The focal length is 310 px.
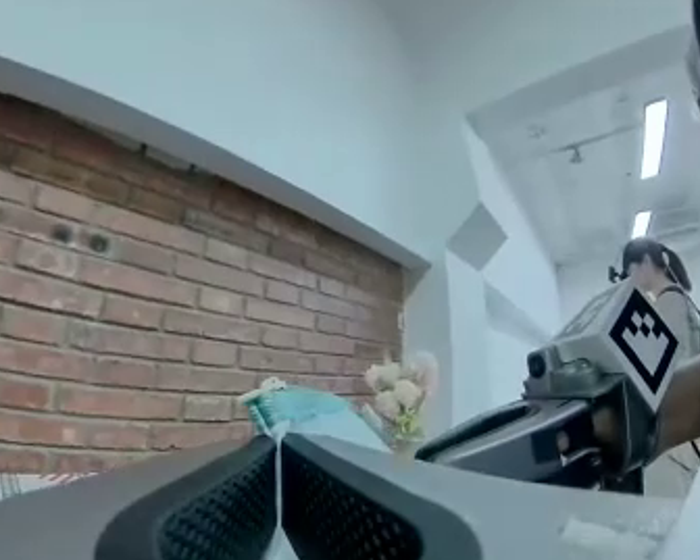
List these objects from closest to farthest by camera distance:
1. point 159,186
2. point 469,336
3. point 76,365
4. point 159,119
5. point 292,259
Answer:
1. point 76,365
2. point 159,119
3. point 159,186
4. point 292,259
5. point 469,336

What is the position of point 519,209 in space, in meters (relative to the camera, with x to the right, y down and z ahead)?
(1.793, -0.721, 3.188)

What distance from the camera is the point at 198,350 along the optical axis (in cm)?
60.7

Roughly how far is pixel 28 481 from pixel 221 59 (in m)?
0.903

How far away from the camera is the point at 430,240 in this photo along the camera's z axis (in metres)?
1.250

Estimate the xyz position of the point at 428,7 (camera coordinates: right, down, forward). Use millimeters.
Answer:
(575, -1707, 1646)

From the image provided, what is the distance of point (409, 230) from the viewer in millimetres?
1130

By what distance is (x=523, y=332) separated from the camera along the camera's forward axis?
2.975m

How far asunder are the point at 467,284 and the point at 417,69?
1251mm

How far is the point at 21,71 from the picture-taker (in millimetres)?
285

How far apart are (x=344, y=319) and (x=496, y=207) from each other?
0.856 metres

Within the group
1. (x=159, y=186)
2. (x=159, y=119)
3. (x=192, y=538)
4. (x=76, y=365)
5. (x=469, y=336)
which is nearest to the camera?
(x=192, y=538)

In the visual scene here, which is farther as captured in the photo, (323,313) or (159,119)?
(323,313)

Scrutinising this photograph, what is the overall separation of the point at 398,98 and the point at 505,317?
1.765 meters

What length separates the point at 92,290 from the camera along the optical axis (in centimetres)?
45.3

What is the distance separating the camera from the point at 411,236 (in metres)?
1.131

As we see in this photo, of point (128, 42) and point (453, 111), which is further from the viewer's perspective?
point (453, 111)

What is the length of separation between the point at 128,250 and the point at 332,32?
1.090 meters

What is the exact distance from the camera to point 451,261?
1.245 metres

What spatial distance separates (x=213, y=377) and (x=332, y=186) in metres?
0.568

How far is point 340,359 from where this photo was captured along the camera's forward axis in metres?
0.954

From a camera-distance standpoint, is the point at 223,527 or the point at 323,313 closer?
the point at 223,527

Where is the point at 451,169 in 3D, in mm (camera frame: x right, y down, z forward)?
(420, -443, 1252)
